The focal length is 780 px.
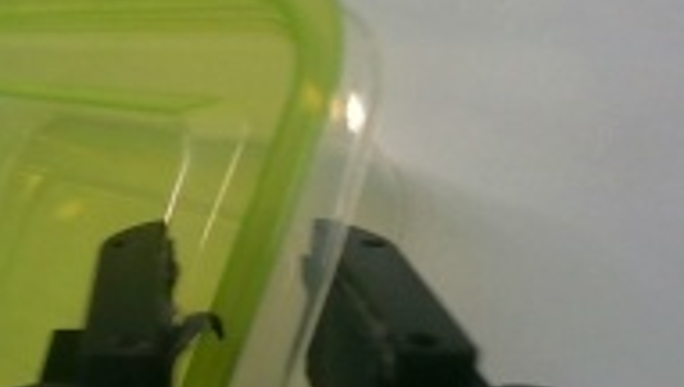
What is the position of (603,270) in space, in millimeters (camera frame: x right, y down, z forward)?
(38, 12, 128)

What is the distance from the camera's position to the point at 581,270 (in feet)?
0.425

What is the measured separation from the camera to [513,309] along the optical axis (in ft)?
0.435

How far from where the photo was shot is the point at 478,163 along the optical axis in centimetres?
14.5

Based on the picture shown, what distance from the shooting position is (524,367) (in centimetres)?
12.8

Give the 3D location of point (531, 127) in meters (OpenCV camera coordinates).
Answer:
(0.031, -0.011, 0.143)

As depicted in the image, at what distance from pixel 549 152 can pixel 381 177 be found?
0.030 metres

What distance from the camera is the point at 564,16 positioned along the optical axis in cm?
14.7

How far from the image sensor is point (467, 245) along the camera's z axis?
140mm

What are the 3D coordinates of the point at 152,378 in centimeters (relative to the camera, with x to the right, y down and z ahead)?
(-1.8, 1.7, 7.1)

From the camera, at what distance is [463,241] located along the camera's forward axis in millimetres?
141

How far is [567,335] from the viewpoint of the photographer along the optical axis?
12.7cm

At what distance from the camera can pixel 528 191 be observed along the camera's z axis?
0.138 m

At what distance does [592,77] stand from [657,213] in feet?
0.086
